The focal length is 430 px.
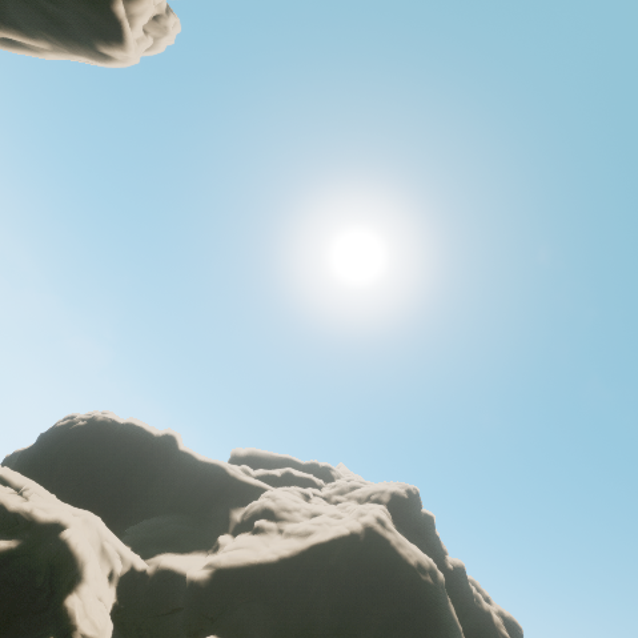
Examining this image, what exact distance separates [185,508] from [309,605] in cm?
1804

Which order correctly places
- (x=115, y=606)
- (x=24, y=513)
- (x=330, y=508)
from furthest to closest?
(x=330, y=508) > (x=115, y=606) > (x=24, y=513)

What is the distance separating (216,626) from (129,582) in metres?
7.34

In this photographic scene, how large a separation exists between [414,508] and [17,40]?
2302 inches

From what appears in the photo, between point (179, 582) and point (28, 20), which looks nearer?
point (28, 20)

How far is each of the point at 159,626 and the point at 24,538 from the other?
10817 mm

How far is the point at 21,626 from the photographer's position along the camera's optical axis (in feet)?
69.3

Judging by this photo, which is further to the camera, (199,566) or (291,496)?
(291,496)

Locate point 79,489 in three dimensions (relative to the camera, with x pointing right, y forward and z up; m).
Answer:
(-23.98, 45.84, -17.16)

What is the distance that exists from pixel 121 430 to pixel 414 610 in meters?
36.2

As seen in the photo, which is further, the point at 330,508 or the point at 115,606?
the point at 330,508

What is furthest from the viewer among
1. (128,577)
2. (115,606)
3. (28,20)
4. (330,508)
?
(330,508)

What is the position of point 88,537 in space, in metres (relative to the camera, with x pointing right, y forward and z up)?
(-13.34, 26.61, -12.76)

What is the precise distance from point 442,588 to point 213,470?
84.8ft

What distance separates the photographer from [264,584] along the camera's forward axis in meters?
32.9

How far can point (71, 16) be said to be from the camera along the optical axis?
2265 centimetres

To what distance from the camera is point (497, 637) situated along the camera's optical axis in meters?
51.8

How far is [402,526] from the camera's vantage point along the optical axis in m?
49.4

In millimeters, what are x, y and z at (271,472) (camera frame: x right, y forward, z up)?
(-5592, 53978, -18808)

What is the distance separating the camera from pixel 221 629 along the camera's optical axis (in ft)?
92.4

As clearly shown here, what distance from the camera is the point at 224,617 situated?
29358 millimetres

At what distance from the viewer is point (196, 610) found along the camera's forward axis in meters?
29.1

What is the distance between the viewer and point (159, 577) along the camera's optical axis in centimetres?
3207
